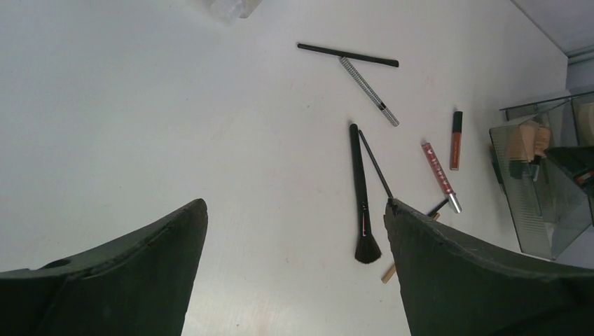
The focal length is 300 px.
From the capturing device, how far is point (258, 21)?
0.351 meters

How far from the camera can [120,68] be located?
28.2 centimetres

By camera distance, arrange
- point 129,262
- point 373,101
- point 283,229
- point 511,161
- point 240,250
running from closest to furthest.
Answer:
1. point 129,262
2. point 240,250
3. point 283,229
4. point 373,101
5. point 511,161

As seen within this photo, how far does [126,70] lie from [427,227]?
0.300m

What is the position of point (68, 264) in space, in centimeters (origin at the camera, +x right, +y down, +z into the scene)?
(-5.6, 2.3, 7.2)

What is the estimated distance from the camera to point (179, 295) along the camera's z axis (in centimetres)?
11.4

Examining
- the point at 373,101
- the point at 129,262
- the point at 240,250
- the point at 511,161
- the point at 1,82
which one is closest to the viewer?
the point at 129,262

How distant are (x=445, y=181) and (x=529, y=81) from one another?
1.280 feet

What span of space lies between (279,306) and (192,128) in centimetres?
22.8

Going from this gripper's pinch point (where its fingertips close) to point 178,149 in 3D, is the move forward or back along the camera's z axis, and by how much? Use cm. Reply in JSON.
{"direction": "forward", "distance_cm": 15.7}

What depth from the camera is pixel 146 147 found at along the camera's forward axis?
0.291 metres

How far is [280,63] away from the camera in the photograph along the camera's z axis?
364 millimetres

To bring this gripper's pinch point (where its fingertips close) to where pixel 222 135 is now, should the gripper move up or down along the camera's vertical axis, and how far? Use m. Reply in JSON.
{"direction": "up", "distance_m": 0.054}

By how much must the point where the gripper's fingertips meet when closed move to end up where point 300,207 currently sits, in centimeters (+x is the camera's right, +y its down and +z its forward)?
(0.4, 3.0, 22.4)

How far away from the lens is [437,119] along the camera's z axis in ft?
1.655

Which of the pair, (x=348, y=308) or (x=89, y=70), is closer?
(x=89, y=70)

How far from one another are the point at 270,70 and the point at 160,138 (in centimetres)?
14.8

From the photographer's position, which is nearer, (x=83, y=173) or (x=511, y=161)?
(x=83, y=173)

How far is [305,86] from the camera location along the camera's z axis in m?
0.380

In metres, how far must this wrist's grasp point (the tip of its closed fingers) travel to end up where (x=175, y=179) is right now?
0.197

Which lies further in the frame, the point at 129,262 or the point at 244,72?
the point at 244,72

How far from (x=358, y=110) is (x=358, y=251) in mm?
195

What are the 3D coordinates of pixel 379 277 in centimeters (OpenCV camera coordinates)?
(11.7, 15.7, 43.3)

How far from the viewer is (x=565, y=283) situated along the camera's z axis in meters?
0.048

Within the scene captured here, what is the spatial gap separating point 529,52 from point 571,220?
374 mm

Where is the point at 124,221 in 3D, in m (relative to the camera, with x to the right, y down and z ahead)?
(-0.164, 0.049, 0.281)

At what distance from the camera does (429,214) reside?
0.488 metres
